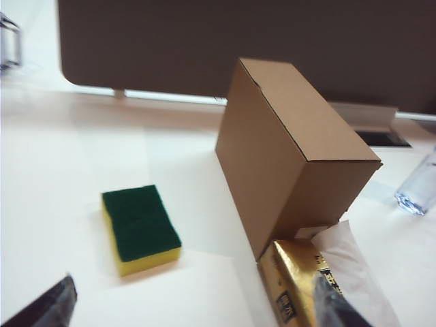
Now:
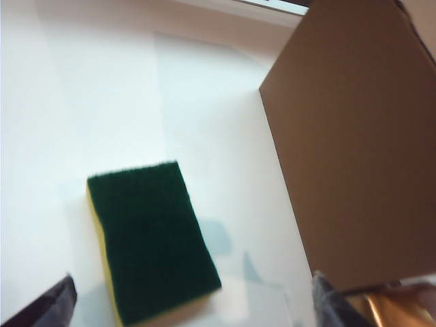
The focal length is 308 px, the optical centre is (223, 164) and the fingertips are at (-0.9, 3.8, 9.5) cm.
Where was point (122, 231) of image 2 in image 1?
[121, 217]
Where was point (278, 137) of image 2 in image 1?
[226, 171]
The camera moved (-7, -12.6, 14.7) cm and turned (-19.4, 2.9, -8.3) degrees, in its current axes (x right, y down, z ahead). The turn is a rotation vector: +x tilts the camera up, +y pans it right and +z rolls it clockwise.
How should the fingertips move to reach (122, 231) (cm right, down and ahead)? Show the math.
Same point in image 1: (121, 217)
Lens distortion: small
Corrected for the turn = (121, 217) rotated by (19.4, -2.9, 8.3) degrees = (103, 95)
Disparity in y = 95 - 231 = -136 px
Pixels from centre = 95 - 164 = -69 px
Depth = (focal length * move down - pixels from centre * move ahead) / disparity = (308 * (-12.6) - (-69) * 14.7) / (-136) = (-3880.8 - (-1014.3)) / (-136) = -2866.5 / (-136) = 21.1 cm
Right of the camera = (x - centre x) * depth / focal length = (122 - 223) * 21.1 / 308 = -6.9 cm
Down from the camera = (y - centre y) * depth / focal length = (231 - 164) * 21.1 / 308 = 4.6 cm
From the fingertips = (right, down, depth) - fingertips = (-6.9, 4.6, 21.1) - (-0.9, 3.8, 9.5) = (-6.0, 0.8, 11.6) cm
Between the fingers? no
